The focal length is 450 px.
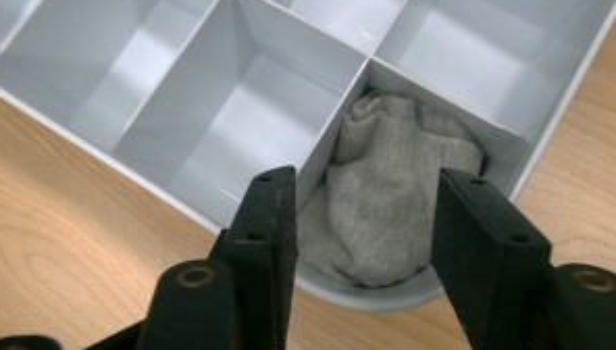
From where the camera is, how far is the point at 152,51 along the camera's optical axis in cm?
23.4

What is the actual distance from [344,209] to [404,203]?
0.023 m

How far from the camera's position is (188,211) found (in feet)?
0.438

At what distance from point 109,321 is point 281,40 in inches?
5.89

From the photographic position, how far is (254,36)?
0.212 m

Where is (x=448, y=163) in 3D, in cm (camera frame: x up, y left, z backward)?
(0.4, -5.2, -16.5)

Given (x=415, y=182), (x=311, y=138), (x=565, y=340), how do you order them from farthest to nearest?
(x=311, y=138) > (x=415, y=182) > (x=565, y=340)

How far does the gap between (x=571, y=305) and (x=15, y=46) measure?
0.207 meters

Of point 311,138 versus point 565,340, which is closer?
point 565,340

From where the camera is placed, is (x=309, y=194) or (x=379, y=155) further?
(x=309, y=194)

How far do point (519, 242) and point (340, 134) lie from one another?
0.366ft

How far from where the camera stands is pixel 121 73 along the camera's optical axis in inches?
9.16

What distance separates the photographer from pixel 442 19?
221 millimetres

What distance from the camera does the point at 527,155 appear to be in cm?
13.1

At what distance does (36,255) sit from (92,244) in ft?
0.093

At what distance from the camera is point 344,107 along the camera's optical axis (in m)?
0.166

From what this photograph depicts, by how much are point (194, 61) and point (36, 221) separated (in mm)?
118

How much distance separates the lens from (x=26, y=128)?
0.235 m

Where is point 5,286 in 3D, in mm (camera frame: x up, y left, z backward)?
(-53, 144, -219)

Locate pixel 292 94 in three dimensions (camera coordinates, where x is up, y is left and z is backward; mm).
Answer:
(39, 7, -221)

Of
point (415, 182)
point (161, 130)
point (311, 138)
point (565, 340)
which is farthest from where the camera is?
point (311, 138)

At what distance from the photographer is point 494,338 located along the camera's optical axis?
0.073 m

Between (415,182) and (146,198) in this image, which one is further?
(146,198)
